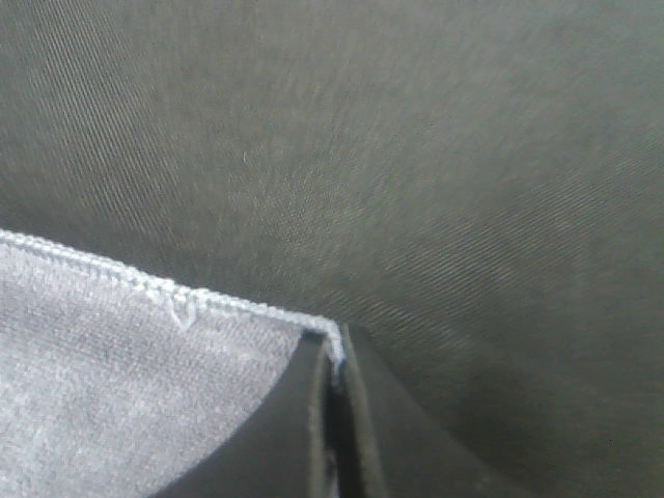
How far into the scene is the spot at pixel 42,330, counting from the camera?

13.5 centimeters

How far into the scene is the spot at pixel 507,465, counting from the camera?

14.8 centimeters

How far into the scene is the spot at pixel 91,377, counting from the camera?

13.2 centimeters

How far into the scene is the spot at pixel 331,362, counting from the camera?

10.1 centimeters

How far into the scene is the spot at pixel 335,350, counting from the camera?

10.4 centimeters

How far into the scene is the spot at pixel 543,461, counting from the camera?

14.7 centimeters

